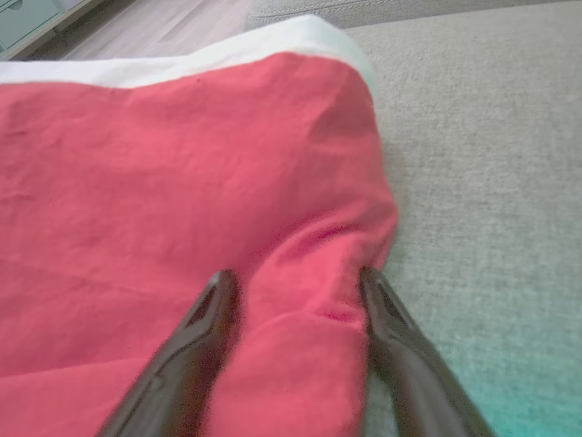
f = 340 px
Distance (the spot at column 248, row 355, the spot at column 492, row 401) (cm): 5.5
greater camera distance (the spot at column 248, row 355, the spot at column 136, row 136): spot at column 136, row 136
the spot at column 490, row 81 z-depth (cm): 14.8
the spot at column 232, row 347 camera range (cm): 8.5
lens-to-spot at column 186, row 328 distance (cm): 8.1
the spot at column 301, row 423 to the spot at column 490, row 81 straight line (cm): 15.2
the spot at column 492, row 401 distance from lens (cm): 7.1
